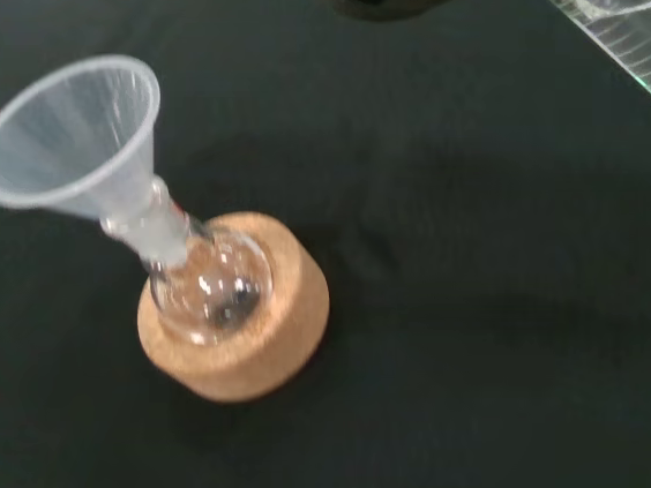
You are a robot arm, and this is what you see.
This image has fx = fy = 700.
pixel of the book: not visible
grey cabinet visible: no
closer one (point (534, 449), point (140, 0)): point (534, 449)
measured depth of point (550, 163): 0.30 m
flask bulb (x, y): (209, 288)
